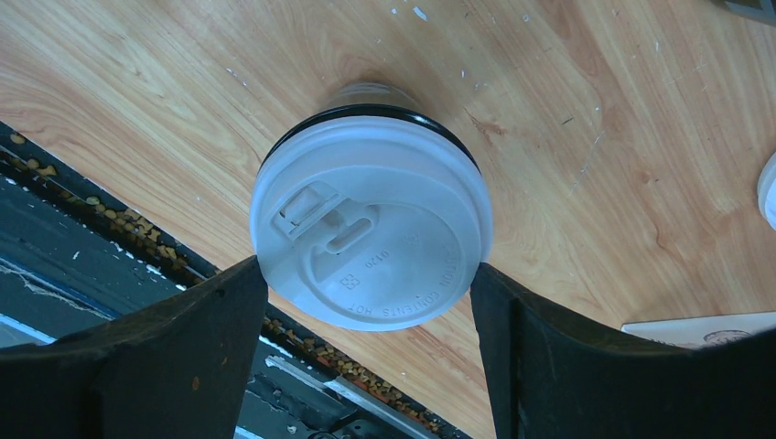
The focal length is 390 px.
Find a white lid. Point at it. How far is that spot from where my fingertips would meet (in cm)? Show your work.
Where the fingertips would meet: at (368, 265), depth ≈ 14.9 cm
White lid: at (370, 224), depth ≈ 13.1 cm
Forward = object depth − fingertip depth = 13.1 − 14.9 = -1.8 cm
Right of the fingertips ≈ 0.1 cm
Down from the fingertips ≈ -1.6 cm
Distance = √(forward² + right² + down²) = √((-1.8)² + 0.1² + (-1.6)²) = 2.4 cm
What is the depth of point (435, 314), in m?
0.151
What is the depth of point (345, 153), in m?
0.117
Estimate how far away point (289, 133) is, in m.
0.131
